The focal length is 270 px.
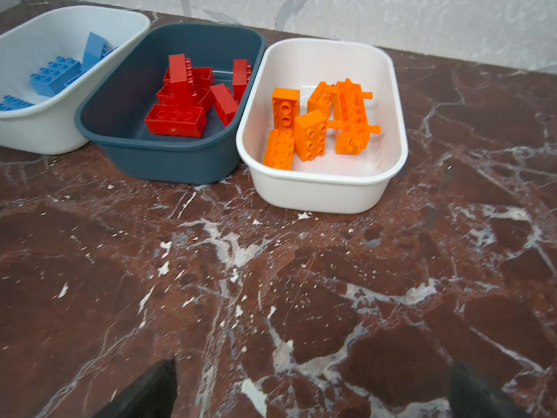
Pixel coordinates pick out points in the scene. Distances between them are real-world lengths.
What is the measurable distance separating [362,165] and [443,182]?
3.80 inches

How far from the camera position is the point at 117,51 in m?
0.38

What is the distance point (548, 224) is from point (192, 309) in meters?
0.37

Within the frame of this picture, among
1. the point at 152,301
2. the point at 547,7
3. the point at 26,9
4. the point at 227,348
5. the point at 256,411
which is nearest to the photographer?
the point at 256,411

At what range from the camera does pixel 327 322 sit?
0.23 meters

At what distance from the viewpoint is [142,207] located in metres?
0.31

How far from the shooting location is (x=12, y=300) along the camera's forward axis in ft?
0.84

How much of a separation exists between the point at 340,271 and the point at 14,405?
25.8 cm

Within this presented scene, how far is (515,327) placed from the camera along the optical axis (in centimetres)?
21.3

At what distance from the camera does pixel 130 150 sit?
283 mm

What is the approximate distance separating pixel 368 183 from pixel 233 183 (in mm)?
159

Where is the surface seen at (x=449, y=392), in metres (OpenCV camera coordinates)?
(0.057, 0.058, 0.085)

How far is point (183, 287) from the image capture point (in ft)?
0.84

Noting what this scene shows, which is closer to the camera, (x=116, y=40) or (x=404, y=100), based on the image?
(x=404, y=100)

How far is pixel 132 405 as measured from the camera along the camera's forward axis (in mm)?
75

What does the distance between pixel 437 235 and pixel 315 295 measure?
142mm

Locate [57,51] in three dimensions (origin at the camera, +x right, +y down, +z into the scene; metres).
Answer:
(-0.336, -0.226, 0.469)

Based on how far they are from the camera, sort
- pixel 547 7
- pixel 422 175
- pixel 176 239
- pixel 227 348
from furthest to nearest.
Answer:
pixel 547 7 → pixel 422 175 → pixel 176 239 → pixel 227 348

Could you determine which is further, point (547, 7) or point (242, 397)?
point (547, 7)

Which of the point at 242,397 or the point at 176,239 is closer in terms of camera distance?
the point at 242,397

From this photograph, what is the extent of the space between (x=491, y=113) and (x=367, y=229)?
0.950ft

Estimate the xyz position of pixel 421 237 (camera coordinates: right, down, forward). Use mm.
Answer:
(147, 28, 268)

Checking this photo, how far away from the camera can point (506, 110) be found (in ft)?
1.25
